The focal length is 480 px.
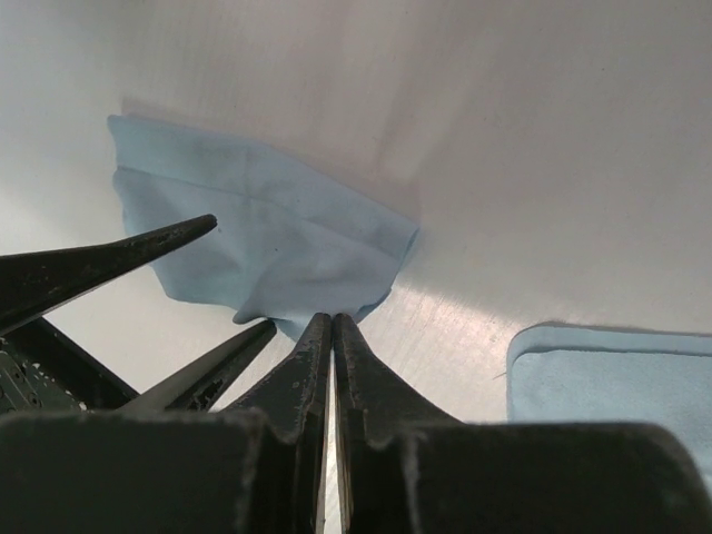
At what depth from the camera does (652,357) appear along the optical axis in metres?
0.138

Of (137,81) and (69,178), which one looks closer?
(137,81)

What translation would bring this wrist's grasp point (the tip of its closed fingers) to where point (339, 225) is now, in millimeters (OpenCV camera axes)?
(2, -32, 16)

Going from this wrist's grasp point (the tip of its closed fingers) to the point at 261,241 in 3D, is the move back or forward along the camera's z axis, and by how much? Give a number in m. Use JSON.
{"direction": "forward", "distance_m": 0.032}

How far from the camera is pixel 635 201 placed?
0.420 feet

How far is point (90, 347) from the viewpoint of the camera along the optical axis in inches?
10.32

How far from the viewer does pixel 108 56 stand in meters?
0.187

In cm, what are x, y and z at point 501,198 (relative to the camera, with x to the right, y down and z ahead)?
(4.3, -2.0, 14.2)

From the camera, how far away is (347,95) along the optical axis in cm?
15.1

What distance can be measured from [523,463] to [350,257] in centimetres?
13.5

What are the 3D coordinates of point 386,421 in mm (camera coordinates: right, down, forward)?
(5, 23, 72)

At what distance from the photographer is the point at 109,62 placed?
18.8 cm

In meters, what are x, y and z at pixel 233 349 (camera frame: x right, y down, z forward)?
(-0.040, 0.027, 0.154)

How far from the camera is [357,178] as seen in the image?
159 mm

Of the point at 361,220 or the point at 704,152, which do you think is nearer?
the point at 704,152

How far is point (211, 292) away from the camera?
0.198 m

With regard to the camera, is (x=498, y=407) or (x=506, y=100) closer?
(x=506, y=100)

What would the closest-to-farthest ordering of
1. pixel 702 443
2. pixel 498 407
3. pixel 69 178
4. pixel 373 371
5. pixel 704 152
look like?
pixel 373 371
pixel 704 152
pixel 702 443
pixel 498 407
pixel 69 178

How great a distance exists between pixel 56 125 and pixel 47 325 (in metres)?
0.126

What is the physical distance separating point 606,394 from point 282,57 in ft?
0.484

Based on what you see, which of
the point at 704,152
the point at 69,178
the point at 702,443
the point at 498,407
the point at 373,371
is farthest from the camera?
the point at 69,178

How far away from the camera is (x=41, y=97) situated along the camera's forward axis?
0.211m

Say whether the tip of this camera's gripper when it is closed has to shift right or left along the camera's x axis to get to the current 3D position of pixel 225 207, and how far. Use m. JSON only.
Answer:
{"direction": "left", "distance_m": 0.043}

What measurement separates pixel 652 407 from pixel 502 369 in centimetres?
4.3

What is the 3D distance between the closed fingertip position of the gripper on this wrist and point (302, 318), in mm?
34

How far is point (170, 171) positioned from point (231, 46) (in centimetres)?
5.8

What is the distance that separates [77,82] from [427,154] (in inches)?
6.17
